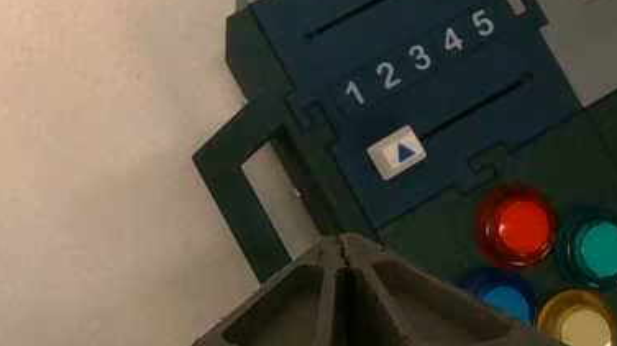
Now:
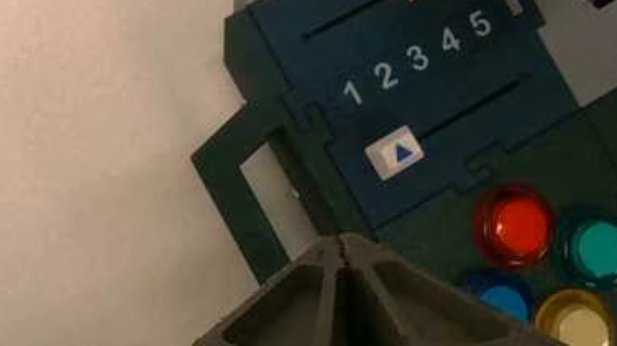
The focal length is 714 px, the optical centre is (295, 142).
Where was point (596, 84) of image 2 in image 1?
[599, 84]
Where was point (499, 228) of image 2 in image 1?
[501, 229]
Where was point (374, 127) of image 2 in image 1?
[377, 126]
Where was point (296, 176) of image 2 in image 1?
[297, 176]
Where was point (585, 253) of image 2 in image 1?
[587, 253]
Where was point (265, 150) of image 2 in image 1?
[266, 149]
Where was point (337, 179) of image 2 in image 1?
[338, 179]
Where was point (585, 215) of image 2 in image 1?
[587, 215]
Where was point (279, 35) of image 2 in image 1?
[281, 34]
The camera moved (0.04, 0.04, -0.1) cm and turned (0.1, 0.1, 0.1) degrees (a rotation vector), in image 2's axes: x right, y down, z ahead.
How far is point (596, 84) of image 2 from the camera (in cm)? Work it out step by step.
Same point in image 1: (599, 84)
Lens distortion: small
Without the rotation = (599, 84) rotated by (-0.1, -0.1, -0.1) degrees = (597, 85)
Disparity in x = 597 - 596 = 1 px, too small to triangulate
Depth ≈ 28.9 cm
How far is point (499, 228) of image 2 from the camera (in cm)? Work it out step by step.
Same point in image 1: (501, 229)
Lens distortion: small
Without the rotation = (501, 229) rotated by (-0.1, -0.1, -0.1) degrees = (500, 230)
Disparity in y = 230 - 228 = 2 px, too small to triangulate
Depth ≈ 26.8 cm
